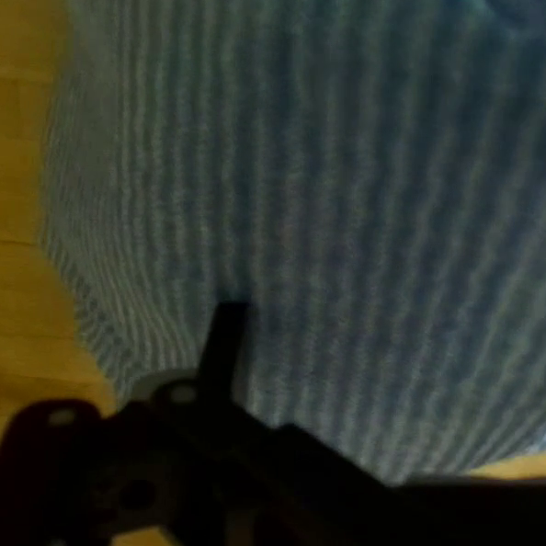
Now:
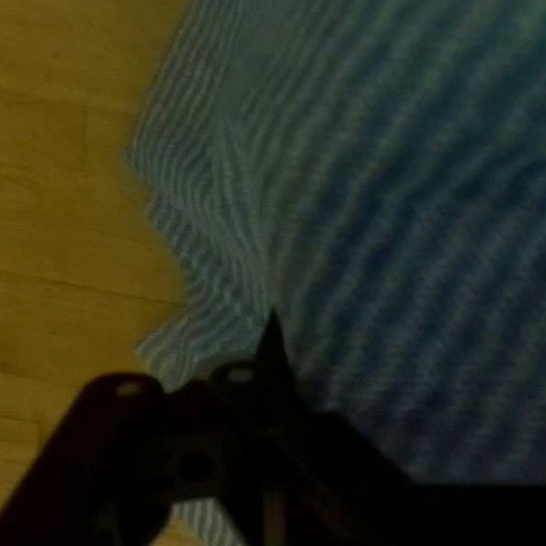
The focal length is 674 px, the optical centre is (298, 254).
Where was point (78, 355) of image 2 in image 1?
[29, 307]
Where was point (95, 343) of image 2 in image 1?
[43, 294]
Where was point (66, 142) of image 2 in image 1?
[2, 113]
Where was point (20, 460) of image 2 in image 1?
out of view
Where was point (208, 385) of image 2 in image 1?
on the gripper
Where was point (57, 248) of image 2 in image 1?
[1, 210]
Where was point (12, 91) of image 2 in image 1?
out of view
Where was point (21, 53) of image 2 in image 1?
out of view
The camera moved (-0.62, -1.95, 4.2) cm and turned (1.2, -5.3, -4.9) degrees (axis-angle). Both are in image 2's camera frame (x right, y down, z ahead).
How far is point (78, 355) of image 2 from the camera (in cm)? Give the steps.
Same point in image 1: (29, 307)
Lens distortion: small
Corrected for the turn = (29, 307) rotated by (-1.2, 5.3, 4.9) degrees = (95, 299)
Parallax in y = 299 - 355 = -56 px
Pixels from centre = 299 - 254 = 45 px
Depth = (focal length × move down - pixels from centre × move ahead) / parallax = (674 × (-1.95) - 45 × 4.2) / (-56) = (-1314.3 - 189) / (-56) = -1503.3 / (-56) = 26.8 cm
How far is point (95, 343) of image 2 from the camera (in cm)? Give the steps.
Same point in image 1: (43, 294)
Lens distortion: small
Corrected for the turn = (43, 294) rotated by (-1.2, 5.3, 4.9) degrees = (109, 288)
Parallax in y = 288 - 343 = -55 px
Pixels from centre = 288 - 254 = 34 px
Depth = (focal length × move down - pixels from centre × move ahead) / parallax = (674 × (-1.95) - 34 × 4.2) / (-55) = (-1314.3 - 142.8) / (-55) = -1457.1 / (-55) = 26.5 cm
